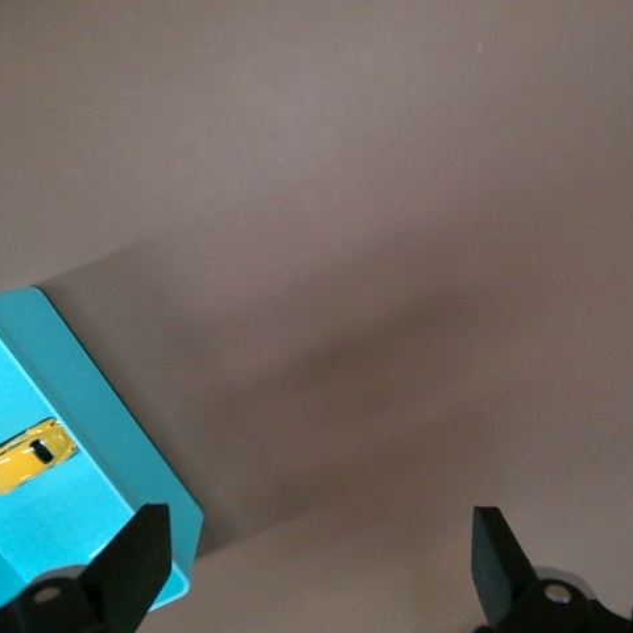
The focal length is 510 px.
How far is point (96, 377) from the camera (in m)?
0.491
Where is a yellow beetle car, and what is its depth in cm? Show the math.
Location: (23, 456)
Edge pixels: (14, 439), (35, 476)
Size in pixels = √((35 − 14)² + (476 − 439)²) = 43 px
Real size ≈ 4.2 cm
Depth = focal length × real size ÷ size in pixels = 510 × 4.2 ÷ 43 = 49.8 cm
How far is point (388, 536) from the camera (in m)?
0.579
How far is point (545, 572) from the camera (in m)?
0.592
